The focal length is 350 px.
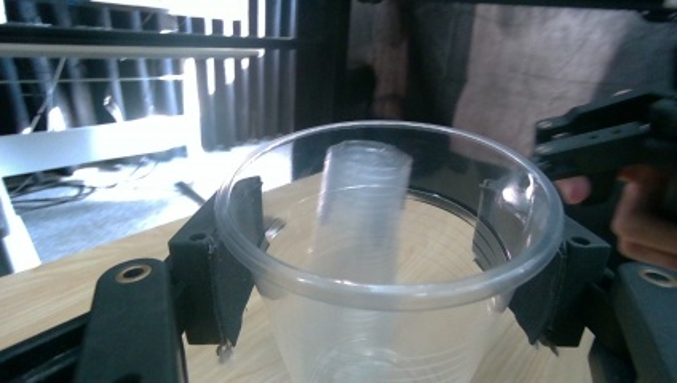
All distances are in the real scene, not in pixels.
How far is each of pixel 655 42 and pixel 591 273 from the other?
1332mm

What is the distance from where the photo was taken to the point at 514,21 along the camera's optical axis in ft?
3.853

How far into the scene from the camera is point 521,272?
0.209ft

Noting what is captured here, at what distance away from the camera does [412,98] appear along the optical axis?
58.09 inches

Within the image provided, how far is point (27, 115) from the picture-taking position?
146.9 cm

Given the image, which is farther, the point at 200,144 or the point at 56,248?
the point at 200,144

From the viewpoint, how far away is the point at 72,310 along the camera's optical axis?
31.1 cm

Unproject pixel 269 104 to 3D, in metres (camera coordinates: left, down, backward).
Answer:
(0.492, -0.623, -2.468)

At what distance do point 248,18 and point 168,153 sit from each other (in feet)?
3.180

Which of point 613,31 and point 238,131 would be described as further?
point 238,131

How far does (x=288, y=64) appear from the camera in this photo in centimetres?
245.6

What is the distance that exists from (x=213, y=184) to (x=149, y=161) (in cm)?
49.9

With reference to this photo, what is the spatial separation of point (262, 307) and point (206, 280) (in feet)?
0.932

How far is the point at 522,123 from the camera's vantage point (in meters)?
1.245

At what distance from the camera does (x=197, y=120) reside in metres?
1.668

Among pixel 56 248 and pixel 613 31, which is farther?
pixel 56 248

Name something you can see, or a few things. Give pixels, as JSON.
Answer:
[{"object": "single clear plastic cup", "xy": [382, 296]}]

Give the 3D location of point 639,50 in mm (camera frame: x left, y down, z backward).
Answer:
(-885, -417, -1013)
